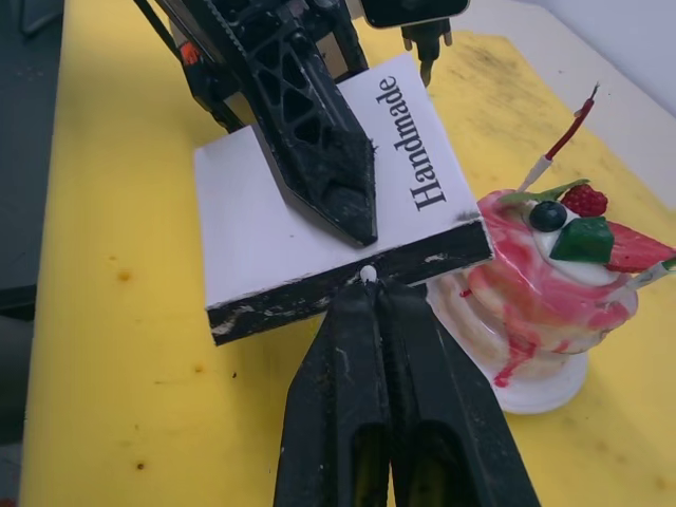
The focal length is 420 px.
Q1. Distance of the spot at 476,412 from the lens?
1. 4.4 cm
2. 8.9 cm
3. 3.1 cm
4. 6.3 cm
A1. 4

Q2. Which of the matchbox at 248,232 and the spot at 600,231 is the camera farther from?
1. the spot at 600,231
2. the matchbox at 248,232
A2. 1

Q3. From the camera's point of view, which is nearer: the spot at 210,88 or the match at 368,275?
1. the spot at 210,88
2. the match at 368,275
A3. 2

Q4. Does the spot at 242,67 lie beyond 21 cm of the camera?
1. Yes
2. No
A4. 2

